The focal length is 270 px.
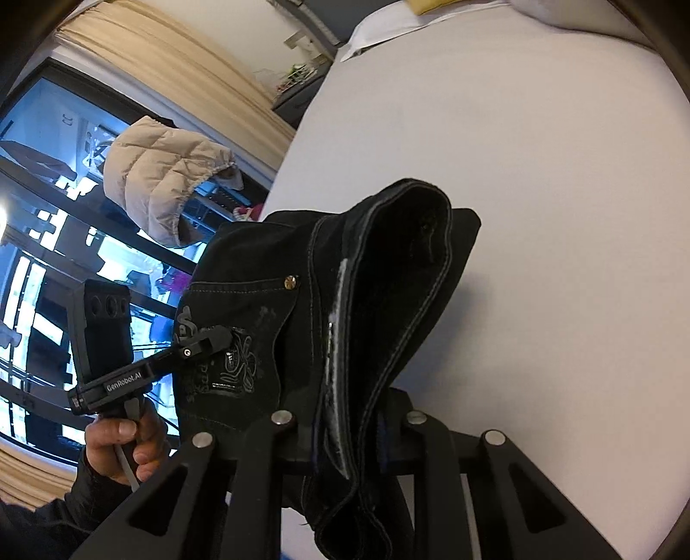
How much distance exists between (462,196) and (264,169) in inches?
62.42

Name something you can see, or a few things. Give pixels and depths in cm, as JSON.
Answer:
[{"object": "jeans", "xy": [388, 258], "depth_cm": 11.3}, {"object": "beige puffer jacket", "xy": [164, 172], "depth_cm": 82.8}]

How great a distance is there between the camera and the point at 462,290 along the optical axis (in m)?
0.21

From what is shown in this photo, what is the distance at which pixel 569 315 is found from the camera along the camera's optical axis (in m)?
0.15

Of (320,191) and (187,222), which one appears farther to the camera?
(187,222)

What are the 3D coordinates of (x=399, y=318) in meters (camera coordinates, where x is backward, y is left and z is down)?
(-0.103, -0.021, 0.008)

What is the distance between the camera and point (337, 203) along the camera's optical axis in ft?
1.26

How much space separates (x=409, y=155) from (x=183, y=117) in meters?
1.51

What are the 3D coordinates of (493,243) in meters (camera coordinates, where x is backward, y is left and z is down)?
(-0.211, -0.134, -0.051)

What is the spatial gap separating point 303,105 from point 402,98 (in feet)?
4.38

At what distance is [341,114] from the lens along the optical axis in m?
0.53

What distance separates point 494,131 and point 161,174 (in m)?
1.16

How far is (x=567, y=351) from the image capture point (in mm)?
140

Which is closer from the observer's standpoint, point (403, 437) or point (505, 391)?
point (403, 437)

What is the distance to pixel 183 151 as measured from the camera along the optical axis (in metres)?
0.85

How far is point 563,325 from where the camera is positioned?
0.488 ft

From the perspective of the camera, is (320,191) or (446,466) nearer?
(446,466)

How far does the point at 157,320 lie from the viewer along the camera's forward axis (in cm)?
210.9
